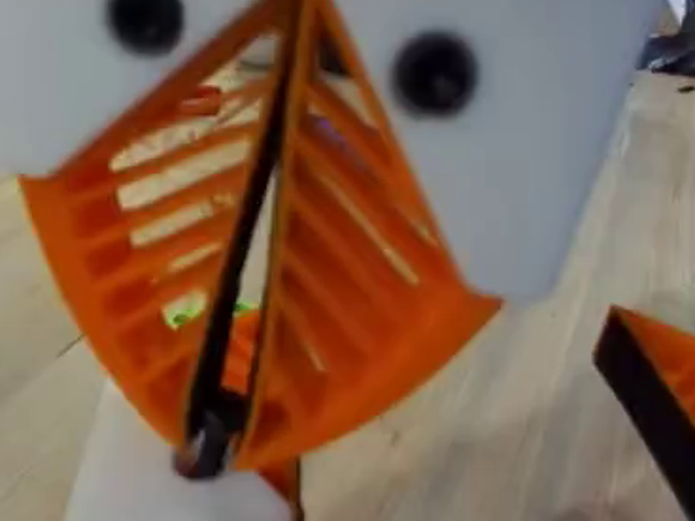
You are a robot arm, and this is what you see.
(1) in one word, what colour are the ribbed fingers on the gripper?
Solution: orange
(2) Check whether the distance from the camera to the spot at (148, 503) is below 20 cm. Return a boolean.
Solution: True
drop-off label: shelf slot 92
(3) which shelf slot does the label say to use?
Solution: slot 92
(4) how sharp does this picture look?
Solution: it's pretty blurry and soft, especially up close.
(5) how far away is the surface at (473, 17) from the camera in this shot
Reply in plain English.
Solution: The depth at the surface at (473, 17) is 8.2 cm.
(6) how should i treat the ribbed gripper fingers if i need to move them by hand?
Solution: gently, without over-bending the ribs
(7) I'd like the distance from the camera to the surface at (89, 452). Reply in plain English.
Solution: Seen from the camera, the surface at (89, 452) lies at a depth of 12.5 cm.
